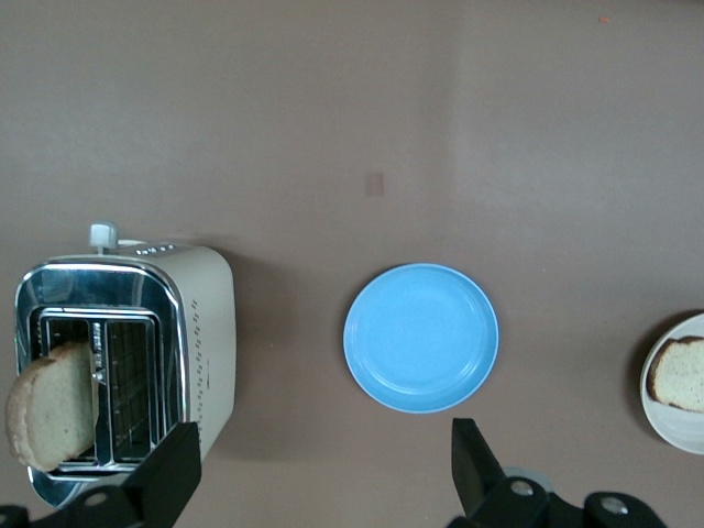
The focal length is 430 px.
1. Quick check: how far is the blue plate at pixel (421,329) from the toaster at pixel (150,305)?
33.0 centimetres
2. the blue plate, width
19.9 centimetres
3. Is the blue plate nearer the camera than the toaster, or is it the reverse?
The toaster
